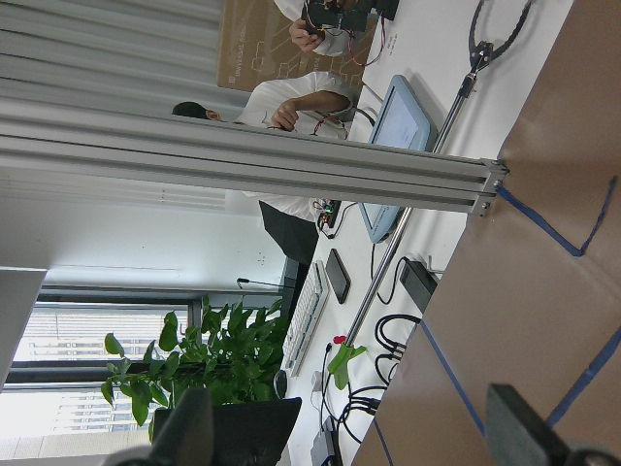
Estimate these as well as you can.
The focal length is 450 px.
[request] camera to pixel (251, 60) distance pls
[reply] 272.0 cm
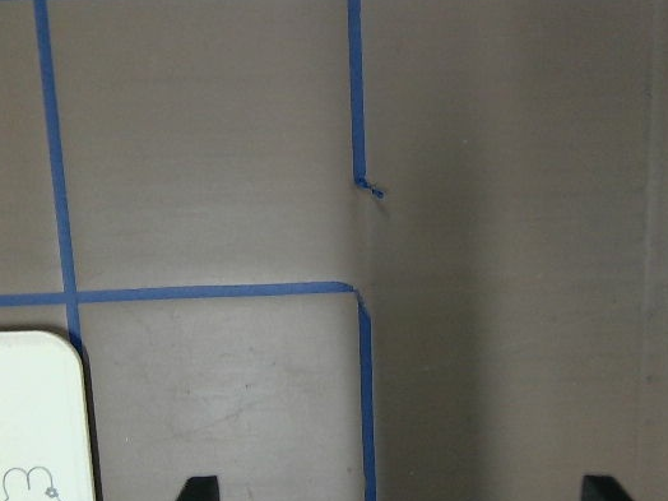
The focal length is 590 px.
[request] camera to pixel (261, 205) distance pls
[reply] 48.3 cm
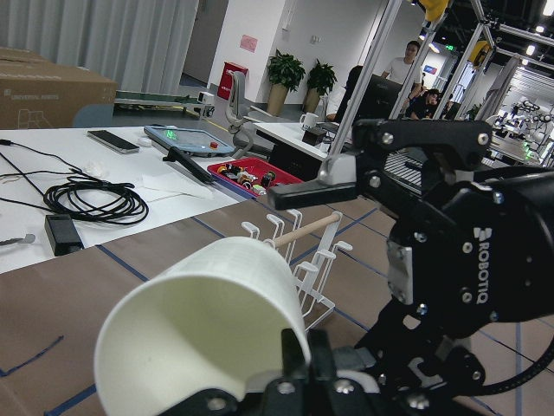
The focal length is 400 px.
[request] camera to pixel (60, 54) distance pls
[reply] 342.9 cm
